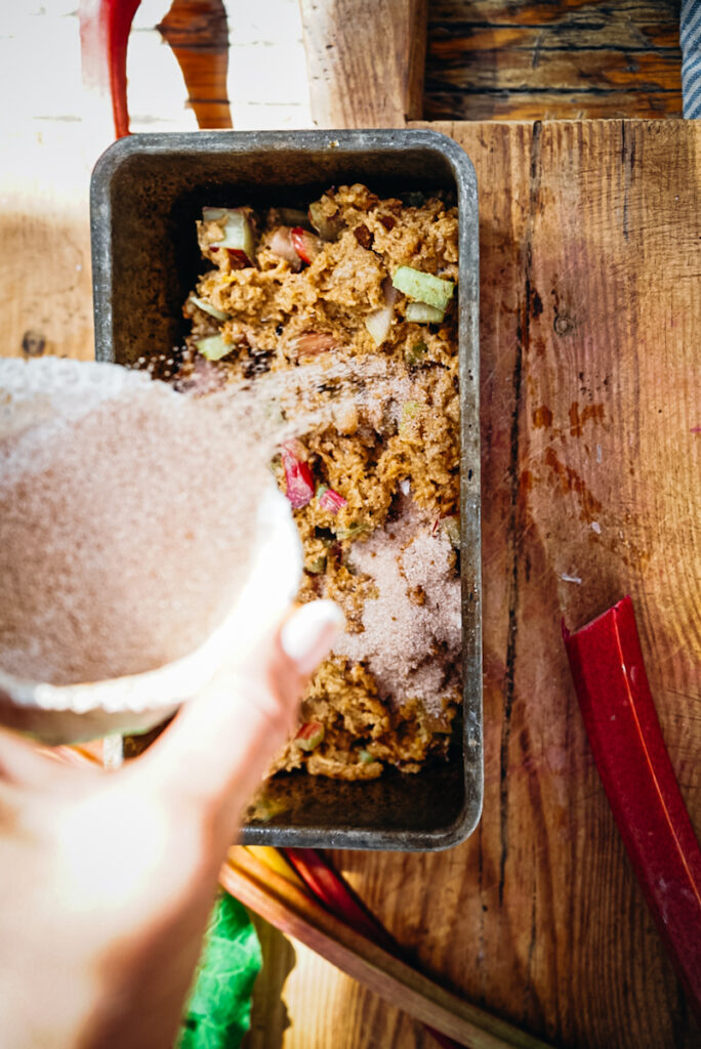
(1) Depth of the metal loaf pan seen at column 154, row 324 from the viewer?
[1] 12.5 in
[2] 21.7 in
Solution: [1] 12.5 in
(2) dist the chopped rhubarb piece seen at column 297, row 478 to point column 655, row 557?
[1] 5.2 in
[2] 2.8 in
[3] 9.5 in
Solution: [1] 5.2 in
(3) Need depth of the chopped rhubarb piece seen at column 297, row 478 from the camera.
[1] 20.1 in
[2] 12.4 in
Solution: [2] 12.4 in
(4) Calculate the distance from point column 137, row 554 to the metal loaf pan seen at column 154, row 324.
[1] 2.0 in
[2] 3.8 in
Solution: [2] 3.8 in
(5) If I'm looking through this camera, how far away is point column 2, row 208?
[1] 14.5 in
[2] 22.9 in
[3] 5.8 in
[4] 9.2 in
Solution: [1] 14.5 in
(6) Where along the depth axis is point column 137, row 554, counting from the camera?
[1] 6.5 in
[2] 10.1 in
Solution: [2] 10.1 in
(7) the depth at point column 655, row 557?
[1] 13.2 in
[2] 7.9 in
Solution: [1] 13.2 in
